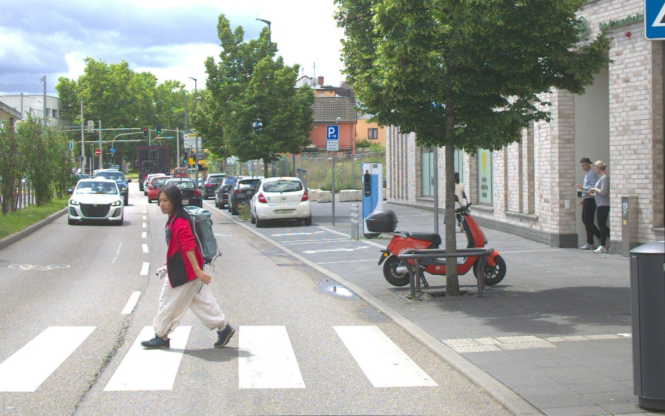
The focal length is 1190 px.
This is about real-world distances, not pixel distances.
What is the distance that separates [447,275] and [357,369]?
22.2 ft

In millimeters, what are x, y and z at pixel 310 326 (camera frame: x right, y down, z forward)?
(-215, 1334, 13048)

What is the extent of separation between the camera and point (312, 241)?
28567mm

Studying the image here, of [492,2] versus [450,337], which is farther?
[492,2]

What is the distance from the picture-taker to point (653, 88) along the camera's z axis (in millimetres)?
20064

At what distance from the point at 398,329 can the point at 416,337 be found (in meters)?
0.73

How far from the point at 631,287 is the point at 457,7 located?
4.65 meters

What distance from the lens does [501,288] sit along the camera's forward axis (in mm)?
16388

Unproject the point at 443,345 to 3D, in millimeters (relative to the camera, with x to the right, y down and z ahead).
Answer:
(1070, 1336, 11263)

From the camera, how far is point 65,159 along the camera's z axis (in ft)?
168

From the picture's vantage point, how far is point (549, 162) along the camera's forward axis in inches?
969

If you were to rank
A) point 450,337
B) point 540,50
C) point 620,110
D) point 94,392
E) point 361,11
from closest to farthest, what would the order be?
point 94,392
point 450,337
point 540,50
point 361,11
point 620,110

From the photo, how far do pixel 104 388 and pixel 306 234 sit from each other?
22626 mm

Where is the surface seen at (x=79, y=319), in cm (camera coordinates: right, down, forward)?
(-284, 130, 1344)

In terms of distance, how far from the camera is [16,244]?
26.2 meters

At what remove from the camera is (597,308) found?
13.7 metres

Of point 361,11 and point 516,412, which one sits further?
point 361,11

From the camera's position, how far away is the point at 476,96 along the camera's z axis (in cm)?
1528

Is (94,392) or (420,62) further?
(420,62)

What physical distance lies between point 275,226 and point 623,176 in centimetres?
1646

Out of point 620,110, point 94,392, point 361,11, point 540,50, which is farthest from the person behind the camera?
point 620,110

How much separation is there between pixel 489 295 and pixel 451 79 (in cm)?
278

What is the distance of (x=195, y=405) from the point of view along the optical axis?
828 cm
